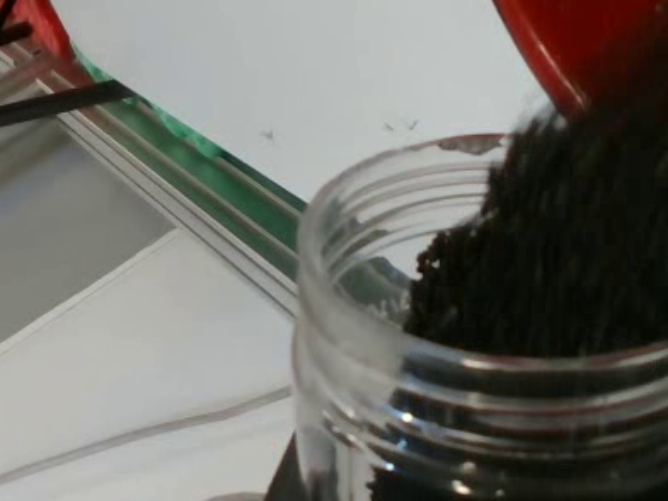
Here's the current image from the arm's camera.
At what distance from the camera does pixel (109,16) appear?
Looks like 25.9 inches.
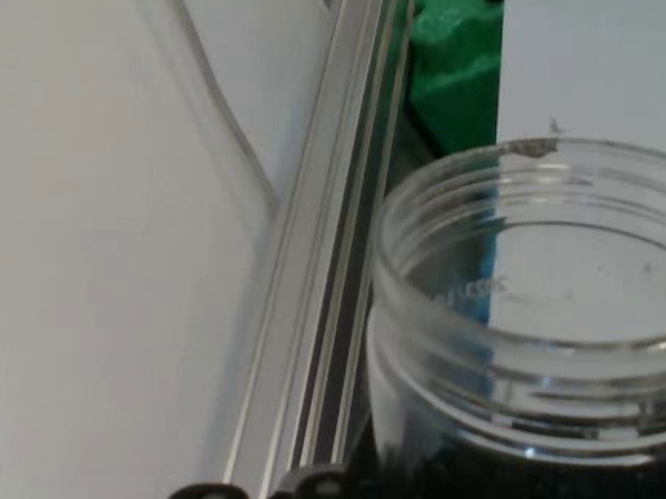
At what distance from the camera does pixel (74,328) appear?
Looks like 21.2 inches.
